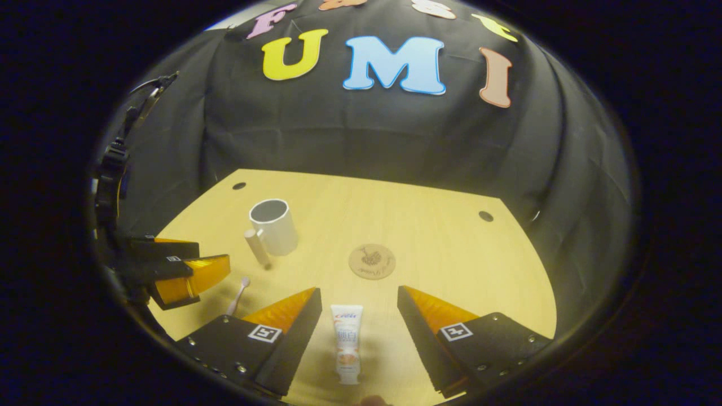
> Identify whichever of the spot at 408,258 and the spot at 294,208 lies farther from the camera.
spot at 294,208
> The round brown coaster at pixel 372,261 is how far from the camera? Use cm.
34.1
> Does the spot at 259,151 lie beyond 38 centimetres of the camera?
yes
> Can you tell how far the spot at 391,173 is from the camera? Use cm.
67.7
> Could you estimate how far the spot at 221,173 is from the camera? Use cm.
84.9
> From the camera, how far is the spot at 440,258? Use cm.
34.7
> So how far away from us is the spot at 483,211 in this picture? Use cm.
49.4
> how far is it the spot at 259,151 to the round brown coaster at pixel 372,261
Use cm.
77.7
